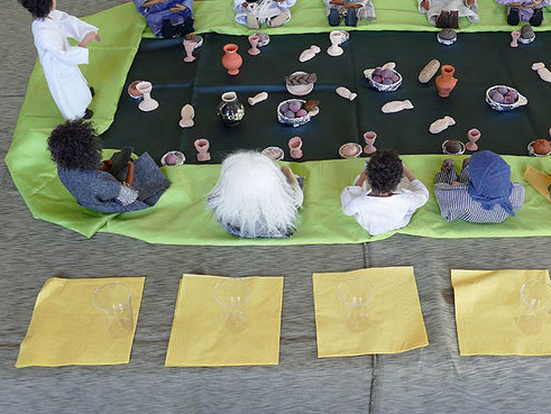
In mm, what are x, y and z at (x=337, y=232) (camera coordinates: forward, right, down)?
(2566, 239, 98)

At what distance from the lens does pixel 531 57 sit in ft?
11.0

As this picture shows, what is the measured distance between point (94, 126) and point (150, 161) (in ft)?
1.60

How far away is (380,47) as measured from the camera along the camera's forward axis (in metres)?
3.51

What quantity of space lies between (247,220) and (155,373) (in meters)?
0.62

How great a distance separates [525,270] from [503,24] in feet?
5.75

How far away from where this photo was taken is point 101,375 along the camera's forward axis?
7.35 ft

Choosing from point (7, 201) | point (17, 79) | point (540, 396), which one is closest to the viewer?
point (540, 396)

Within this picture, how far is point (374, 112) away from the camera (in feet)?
10.3

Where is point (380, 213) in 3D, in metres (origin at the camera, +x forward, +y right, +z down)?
(2.46, 0.39, 0.02)

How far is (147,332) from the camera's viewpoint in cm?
234

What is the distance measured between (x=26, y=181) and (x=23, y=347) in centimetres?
86

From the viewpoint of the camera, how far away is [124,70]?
345 cm

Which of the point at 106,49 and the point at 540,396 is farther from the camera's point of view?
the point at 106,49

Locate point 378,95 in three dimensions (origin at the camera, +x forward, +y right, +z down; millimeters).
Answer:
(3227, 508, -547)

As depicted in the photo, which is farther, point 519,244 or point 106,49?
point 106,49

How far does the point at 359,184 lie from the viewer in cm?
260

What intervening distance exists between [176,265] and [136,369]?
0.44 m

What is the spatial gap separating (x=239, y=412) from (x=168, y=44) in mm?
2109

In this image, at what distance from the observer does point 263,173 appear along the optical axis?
239 centimetres

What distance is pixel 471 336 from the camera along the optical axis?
7.25 ft

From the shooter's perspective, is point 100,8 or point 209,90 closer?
point 209,90

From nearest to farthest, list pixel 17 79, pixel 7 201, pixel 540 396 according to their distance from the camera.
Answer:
pixel 540 396 < pixel 7 201 < pixel 17 79
